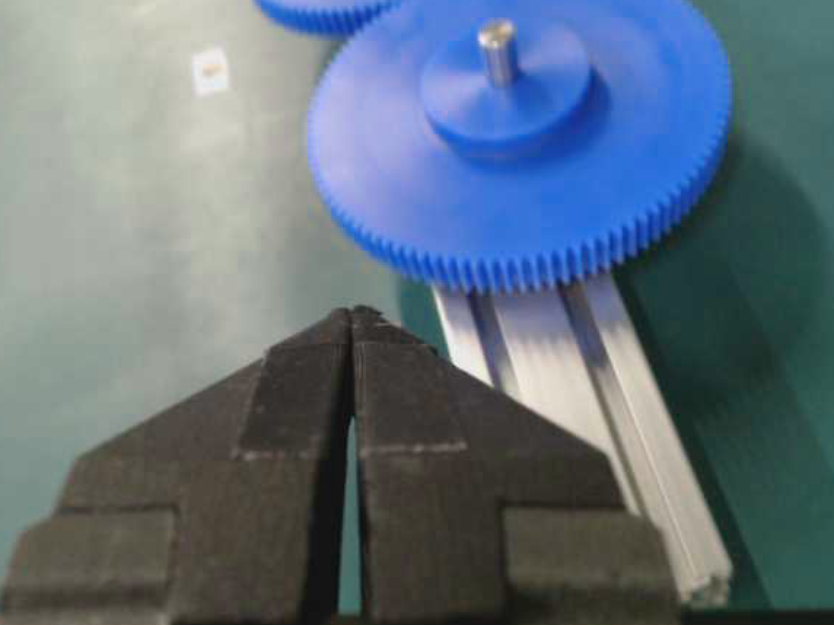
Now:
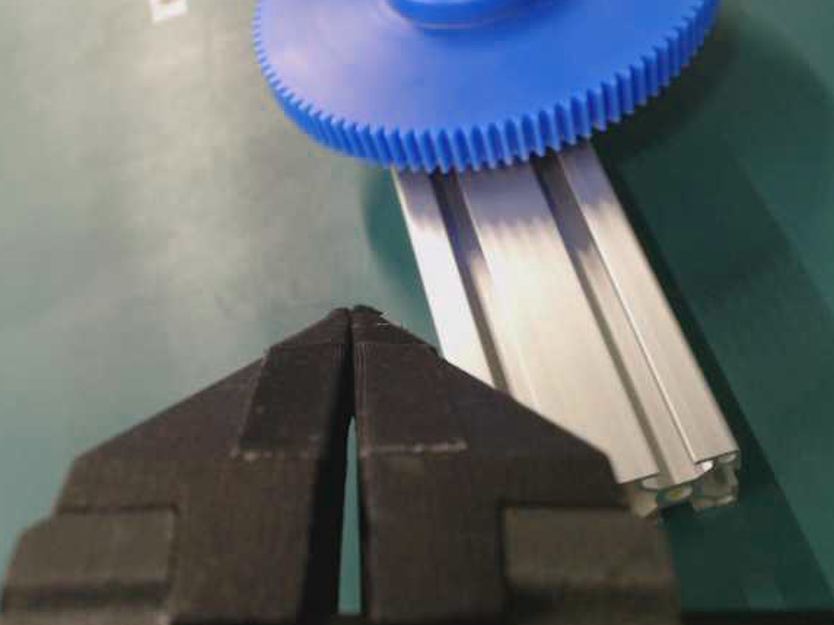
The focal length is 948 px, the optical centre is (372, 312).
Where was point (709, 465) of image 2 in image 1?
[707, 579]
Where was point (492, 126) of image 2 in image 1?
[524, 258]
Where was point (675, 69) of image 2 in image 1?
[686, 208]
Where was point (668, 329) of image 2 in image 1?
[673, 453]
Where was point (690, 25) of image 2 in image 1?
[700, 172]
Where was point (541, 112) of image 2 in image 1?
[568, 250]
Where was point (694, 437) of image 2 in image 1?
[695, 552]
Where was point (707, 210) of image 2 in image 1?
[709, 326]
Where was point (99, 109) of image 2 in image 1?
[148, 182]
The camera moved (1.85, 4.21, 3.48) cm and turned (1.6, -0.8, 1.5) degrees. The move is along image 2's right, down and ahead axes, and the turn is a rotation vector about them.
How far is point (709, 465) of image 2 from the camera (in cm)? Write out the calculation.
Match in image 1: (707, 579)
Lens distortion: small
Corrected for the turn = (707, 579) rotated by (-1.6, 0.8, -1.5) degrees = (732, 600)
Disparity in y = 600 - 465 = 135 px
Pixels from centre = 600 - 312 = 288 px
Depth = (focal length × move down - pixels from centre × move ahead) / disparity = (948 × 4.21 - 288 × 3.48) / 135 = (3991.08 - 1002.24) / 135 = 2988.84 / 135 = 22.1 cm
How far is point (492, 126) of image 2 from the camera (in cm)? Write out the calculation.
Match in image 1: (524, 258)
Lens distortion: small
Corrected for the turn = (524, 258) rotated by (-1.6, 0.8, -1.5) degrees = (536, 280)
Disparity in y = 280 - 126 = 154 px
Pixels from centre = 280 - 312 = -32 px
Depth = (focal length × move down - pixels from centre × move ahead) / disparity = (948 × 4.21 - (-32) × 3.48) / 154 = (3991.08 - (-111.36)) / 154 = 4102.44 / 154 = 26.6 cm
